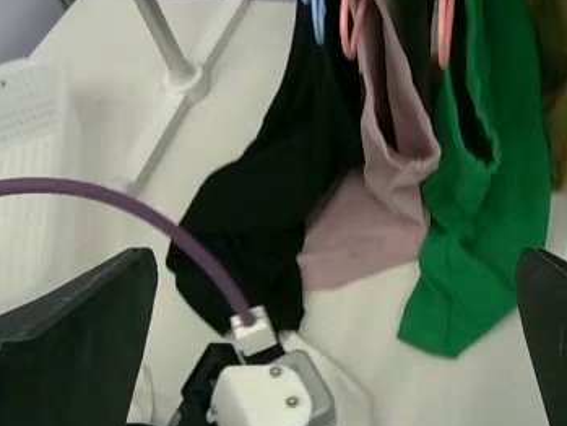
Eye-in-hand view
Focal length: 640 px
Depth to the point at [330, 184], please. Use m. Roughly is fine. 0.64
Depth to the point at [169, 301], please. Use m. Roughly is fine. 0.68
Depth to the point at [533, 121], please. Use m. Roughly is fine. 0.58
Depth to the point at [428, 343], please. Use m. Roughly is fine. 0.56
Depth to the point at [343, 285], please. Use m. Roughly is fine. 0.63
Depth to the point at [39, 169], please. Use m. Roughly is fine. 0.83
